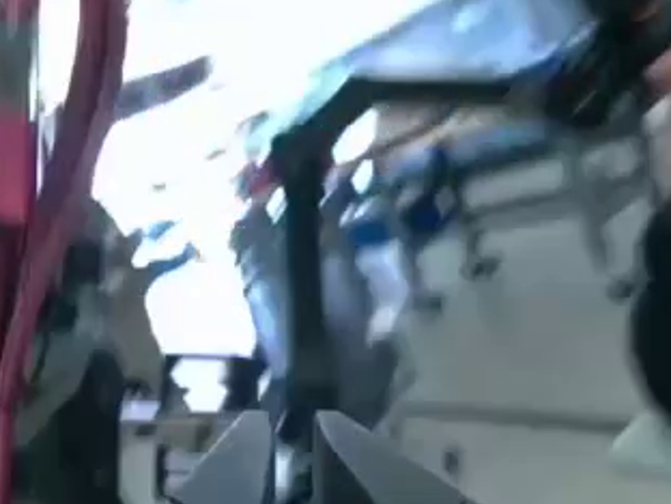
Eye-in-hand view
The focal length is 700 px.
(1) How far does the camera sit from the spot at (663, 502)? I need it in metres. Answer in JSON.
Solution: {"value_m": 2.07}
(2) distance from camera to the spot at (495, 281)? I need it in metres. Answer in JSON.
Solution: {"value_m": 4.39}
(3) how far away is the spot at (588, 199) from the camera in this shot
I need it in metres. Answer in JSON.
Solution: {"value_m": 3.94}
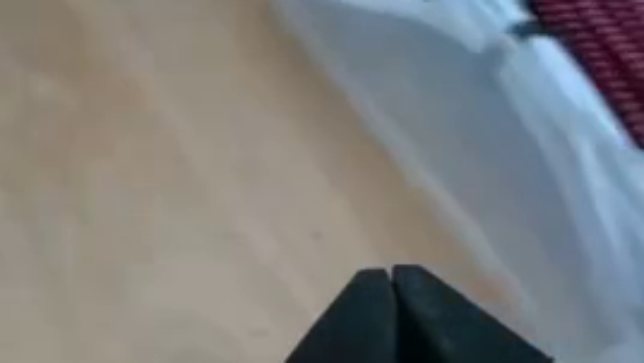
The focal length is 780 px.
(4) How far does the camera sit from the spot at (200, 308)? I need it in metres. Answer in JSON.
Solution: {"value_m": 0.15}
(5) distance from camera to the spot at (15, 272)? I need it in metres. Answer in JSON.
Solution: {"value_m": 0.15}
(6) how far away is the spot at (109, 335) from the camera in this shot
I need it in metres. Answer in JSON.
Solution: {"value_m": 0.14}
